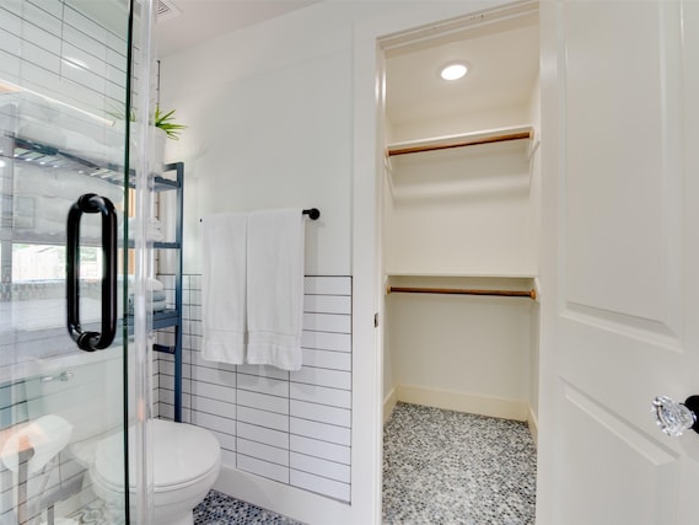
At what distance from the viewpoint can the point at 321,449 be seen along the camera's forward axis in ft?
4.56

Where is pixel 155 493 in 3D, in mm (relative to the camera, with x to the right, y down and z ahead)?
(-627, 746, 992)

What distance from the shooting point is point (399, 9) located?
127 cm

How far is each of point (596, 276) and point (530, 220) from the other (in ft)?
5.55

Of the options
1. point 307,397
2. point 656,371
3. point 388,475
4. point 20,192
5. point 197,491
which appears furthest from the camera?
point 388,475

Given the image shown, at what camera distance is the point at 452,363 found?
8.26ft

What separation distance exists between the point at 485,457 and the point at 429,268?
4.33 feet

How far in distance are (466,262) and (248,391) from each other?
181 cm

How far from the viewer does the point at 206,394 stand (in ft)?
5.38

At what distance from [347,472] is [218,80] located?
201cm

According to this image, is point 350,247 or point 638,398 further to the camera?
point 350,247

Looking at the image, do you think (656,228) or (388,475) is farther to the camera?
(388,475)

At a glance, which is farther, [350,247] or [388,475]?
[388,475]

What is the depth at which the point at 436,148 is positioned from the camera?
7.21 ft

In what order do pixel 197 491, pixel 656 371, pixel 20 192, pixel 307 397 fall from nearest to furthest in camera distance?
pixel 656 371 → pixel 20 192 → pixel 197 491 → pixel 307 397

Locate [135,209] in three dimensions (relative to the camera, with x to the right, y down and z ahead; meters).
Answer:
(-0.47, -0.12, 0.67)

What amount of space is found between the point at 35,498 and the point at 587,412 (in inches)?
53.8

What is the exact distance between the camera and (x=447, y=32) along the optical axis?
4.13ft

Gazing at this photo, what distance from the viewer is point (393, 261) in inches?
103

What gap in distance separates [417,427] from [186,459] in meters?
1.62

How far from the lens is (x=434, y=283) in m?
2.55

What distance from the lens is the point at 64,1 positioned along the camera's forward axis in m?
0.80

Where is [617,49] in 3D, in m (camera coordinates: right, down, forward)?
(0.55, -0.44, 0.66)
